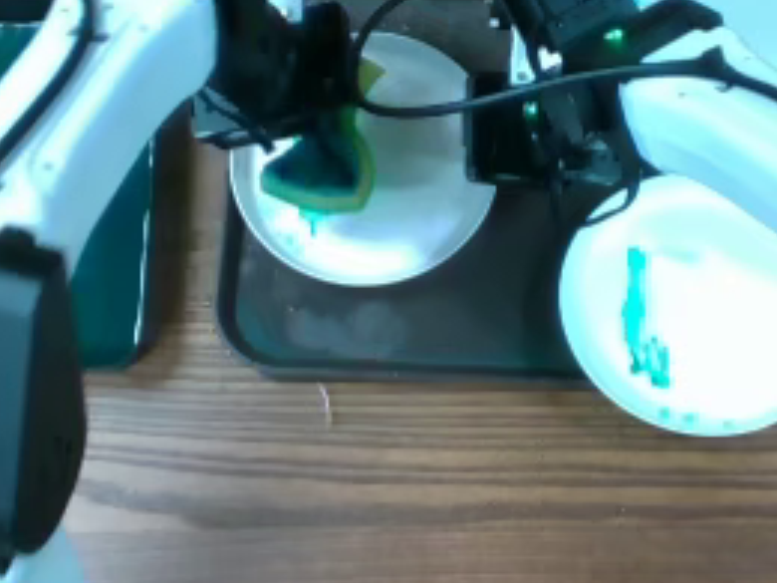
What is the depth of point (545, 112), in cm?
79.3
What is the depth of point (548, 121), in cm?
79.9
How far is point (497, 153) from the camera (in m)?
0.834
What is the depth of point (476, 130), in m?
0.832
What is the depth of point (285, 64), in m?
0.749
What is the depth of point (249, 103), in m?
0.760
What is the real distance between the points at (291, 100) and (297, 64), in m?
0.024
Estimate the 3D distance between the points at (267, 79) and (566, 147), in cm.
17.9
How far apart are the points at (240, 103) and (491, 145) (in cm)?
16.1
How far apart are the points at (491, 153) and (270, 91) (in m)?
0.151
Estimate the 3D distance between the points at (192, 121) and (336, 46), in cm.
9.6
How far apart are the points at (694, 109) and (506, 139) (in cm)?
23.9
